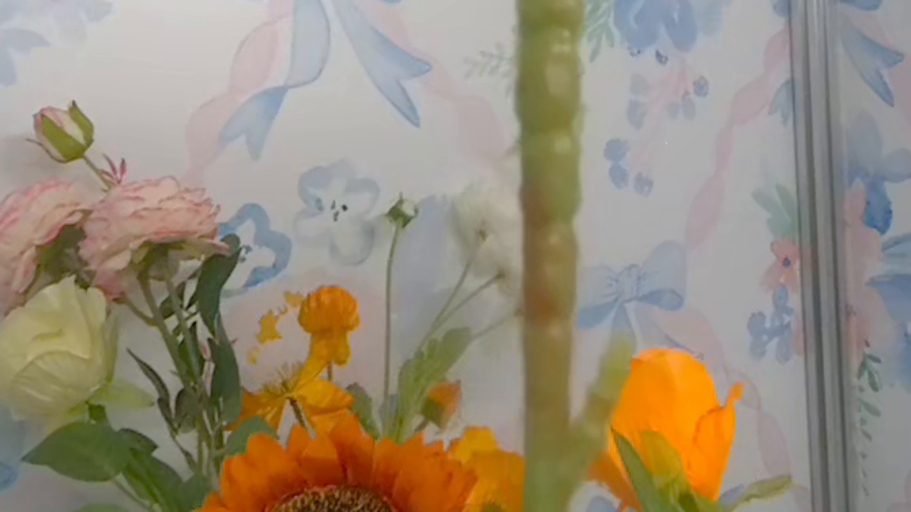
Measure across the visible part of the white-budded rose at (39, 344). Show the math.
Real span ~ 5.5 cm
Endpoints: (8, 316), (93, 393)
Apparent span = sqrt((93 - 8)**2 + (393 - 316)**2) = 115 px
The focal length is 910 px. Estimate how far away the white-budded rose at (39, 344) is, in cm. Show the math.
Depth = focal length * real span / apparent span = 910 * 5.5 / 115 = 43.5 cm
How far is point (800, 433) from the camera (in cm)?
95.4
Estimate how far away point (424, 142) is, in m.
0.721
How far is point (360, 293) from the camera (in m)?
0.687
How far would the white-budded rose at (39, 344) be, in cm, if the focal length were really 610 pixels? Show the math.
Depth = focal length * real span / apparent span = 610 * 5.5 / 115 = 29.2 cm
